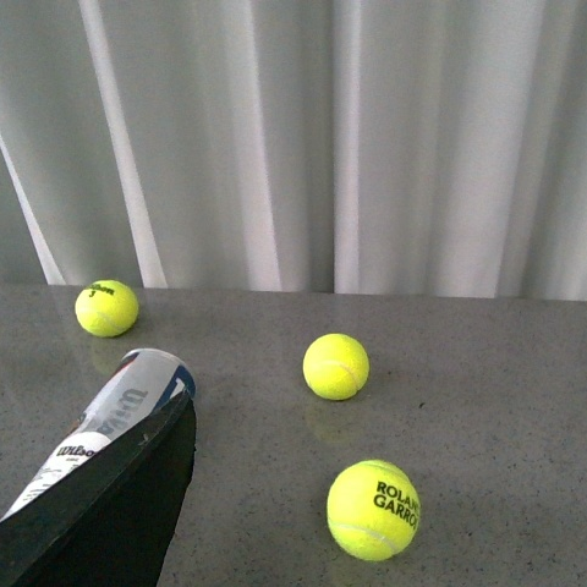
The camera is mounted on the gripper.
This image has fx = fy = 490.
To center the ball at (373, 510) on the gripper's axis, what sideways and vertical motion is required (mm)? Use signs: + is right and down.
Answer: (7, 224)
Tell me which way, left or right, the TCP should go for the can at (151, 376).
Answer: left
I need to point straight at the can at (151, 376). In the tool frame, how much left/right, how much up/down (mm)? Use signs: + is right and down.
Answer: (-181, 196)
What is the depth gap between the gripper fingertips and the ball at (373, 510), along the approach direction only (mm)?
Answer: 141
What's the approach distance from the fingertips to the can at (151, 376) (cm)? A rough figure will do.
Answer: 25
